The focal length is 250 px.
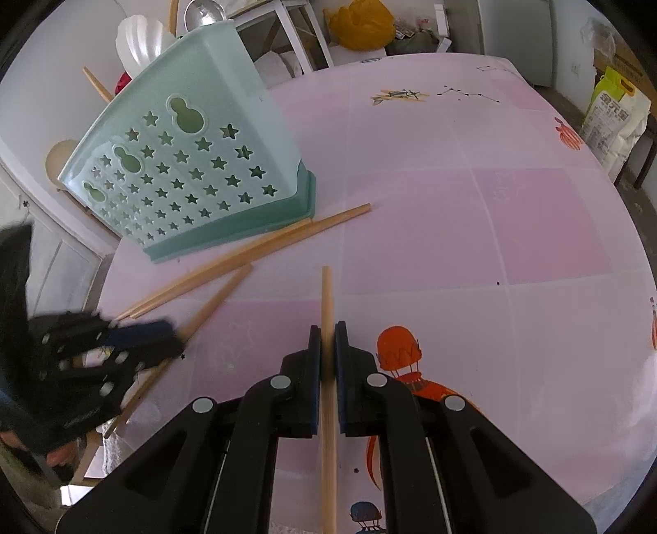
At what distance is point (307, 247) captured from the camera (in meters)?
0.163

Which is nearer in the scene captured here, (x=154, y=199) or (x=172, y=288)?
(x=154, y=199)

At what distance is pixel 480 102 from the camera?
0.620 feet

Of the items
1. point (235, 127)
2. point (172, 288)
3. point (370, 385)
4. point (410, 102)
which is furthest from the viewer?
point (410, 102)

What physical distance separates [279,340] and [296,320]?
1.5cm

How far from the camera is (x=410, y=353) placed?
112 mm

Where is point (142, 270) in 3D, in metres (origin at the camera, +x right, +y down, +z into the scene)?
(-0.199, -0.001, 0.225)

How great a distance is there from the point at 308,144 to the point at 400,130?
0.301ft

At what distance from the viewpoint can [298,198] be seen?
6.44 inches

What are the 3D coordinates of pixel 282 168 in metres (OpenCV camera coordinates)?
(-0.026, -0.063, 0.145)

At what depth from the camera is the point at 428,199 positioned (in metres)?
0.150

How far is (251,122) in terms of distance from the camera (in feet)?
0.365

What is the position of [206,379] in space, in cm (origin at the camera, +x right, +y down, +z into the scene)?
(-7.5, 6.9, 13.8)

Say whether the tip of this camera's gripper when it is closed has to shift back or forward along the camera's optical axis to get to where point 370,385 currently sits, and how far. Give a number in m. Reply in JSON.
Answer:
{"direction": "back", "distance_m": 0.054}

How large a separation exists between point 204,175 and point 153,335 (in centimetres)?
11.1

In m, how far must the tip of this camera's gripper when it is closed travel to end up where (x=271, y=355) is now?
0.033

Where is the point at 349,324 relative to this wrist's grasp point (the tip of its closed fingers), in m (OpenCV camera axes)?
(0.012, -0.009, -0.001)

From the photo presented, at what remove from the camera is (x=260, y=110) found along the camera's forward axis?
12.1cm

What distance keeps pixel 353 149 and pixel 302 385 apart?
193mm

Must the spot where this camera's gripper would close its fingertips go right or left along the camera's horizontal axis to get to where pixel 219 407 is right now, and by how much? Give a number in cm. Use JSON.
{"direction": "left", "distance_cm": 3.4}

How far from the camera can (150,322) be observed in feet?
0.487

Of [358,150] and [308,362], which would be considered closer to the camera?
[308,362]

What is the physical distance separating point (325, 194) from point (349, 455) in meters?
0.168

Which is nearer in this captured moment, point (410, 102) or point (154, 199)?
point (154, 199)

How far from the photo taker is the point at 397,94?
0.237 m

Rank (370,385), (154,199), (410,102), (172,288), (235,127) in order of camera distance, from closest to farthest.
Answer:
(370,385) < (235,127) < (154,199) < (172,288) < (410,102)

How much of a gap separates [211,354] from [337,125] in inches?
9.42
